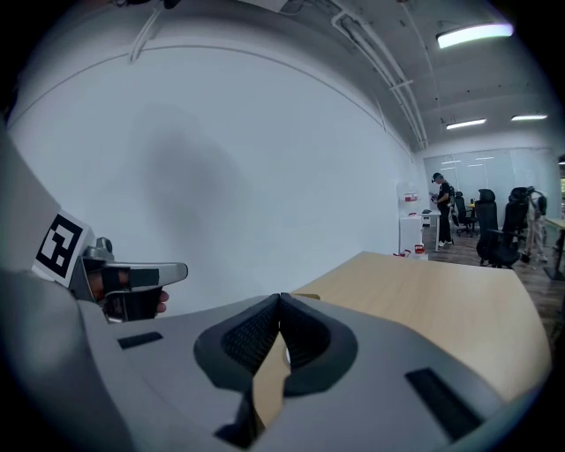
Prompt: What is the distance between the camera and point <264, 101> (millimeters)? Roughly is fine.
Response: 495 mm.

Prompt: What's the straight distance from point <260, 116> over to point <280, 124> (millimeters)? Roughly is fine.
Response: 99 mm.

Prompt: camera to point <195, 222> distance pls
I need it in millimeters. Roughly is fine.
Response: 396 mm.

Prompt: In this picture, how far from the camera is point <282, 229> (millimeters)? Roughly is fine.
Response: 558 mm.

Prompt: What's the distance to point <260, 116> from the camera position (millimeters)? Roughly is fine.
Response: 491 mm.

